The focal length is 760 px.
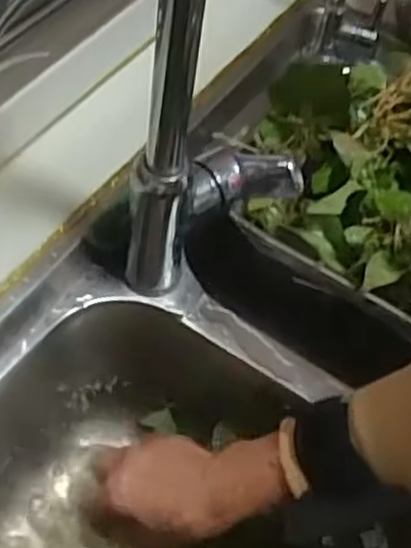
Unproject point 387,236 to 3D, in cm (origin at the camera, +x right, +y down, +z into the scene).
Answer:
(14.1, -3.0, 59.3)

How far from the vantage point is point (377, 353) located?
78.9 centimetres

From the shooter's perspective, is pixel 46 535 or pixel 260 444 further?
pixel 46 535

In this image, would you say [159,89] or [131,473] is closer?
[159,89]

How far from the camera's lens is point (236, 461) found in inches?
19.52

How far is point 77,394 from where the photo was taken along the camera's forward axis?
0.641 metres

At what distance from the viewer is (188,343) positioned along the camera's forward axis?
0.578 m

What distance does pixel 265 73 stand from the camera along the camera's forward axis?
74.8cm

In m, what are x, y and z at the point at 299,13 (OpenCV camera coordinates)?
(0.093, -0.257, 0.738)

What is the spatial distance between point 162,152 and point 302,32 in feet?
1.176

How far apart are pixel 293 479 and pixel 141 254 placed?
0.672ft

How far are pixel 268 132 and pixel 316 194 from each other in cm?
9.4

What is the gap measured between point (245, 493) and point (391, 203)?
0.240 metres

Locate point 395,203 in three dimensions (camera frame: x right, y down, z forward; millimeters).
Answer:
(142, -54, 573)

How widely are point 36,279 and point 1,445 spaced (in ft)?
0.519

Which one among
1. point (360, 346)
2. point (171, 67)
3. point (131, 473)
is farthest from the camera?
point (360, 346)

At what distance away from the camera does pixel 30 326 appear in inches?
21.41

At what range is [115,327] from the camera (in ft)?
1.926

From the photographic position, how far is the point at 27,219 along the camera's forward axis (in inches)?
22.88

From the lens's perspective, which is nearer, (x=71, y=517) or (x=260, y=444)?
(x=260, y=444)

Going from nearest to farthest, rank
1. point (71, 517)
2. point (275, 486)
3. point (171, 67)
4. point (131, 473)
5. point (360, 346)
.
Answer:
point (171, 67)
point (275, 486)
point (131, 473)
point (71, 517)
point (360, 346)

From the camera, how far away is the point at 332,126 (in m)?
0.645

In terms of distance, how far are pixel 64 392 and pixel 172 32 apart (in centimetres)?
34.9
